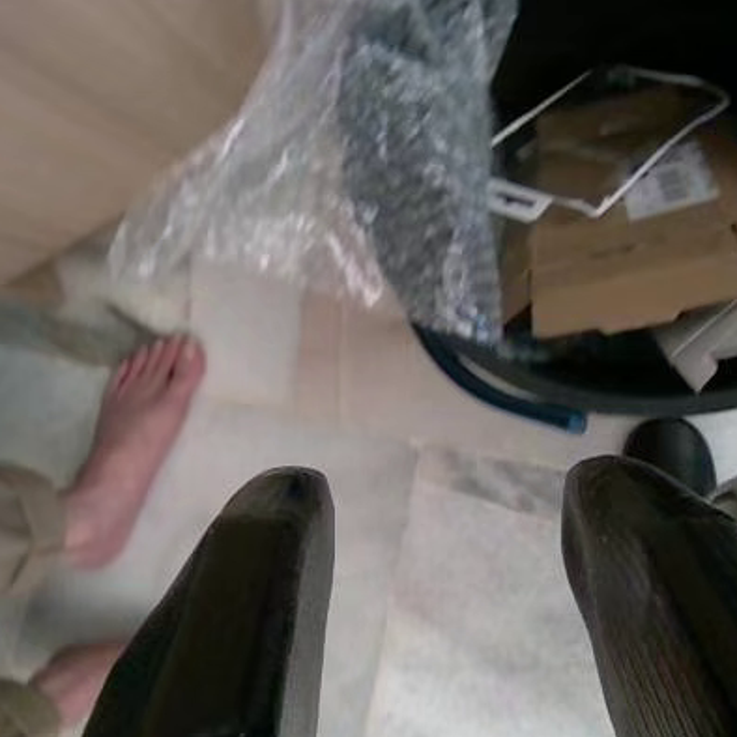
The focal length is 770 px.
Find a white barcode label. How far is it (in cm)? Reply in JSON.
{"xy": [679, 182], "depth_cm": 45.0}
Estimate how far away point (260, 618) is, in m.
0.06
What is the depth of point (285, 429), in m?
0.70
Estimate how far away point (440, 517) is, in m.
0.65
